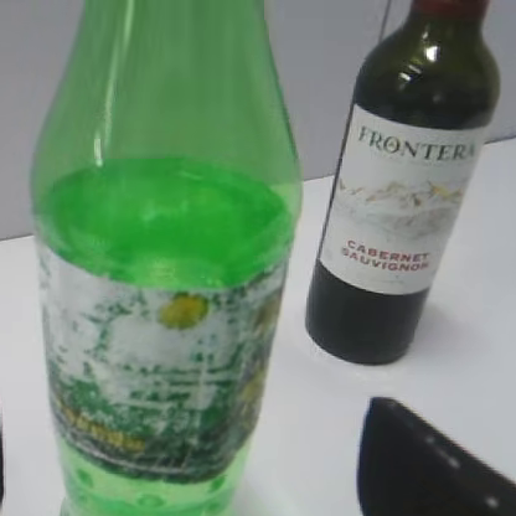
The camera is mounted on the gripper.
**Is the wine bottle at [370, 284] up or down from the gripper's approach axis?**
Down.

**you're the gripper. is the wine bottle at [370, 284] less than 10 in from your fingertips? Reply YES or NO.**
YES.

